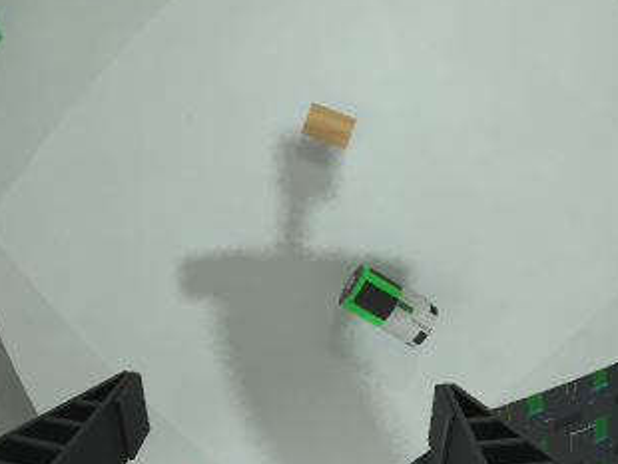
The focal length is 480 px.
- the battery left/right of gripper: right
- point <278, 8> left/right of gripper: left
- point <242, 357> left/right of gripper: left
- lateral and vertical gripper move to the block near <327, 126>: 1 cm to the right, then 7 cm up
- the battery forward offset from the gripper tips along the gripper's axis: 19 cm
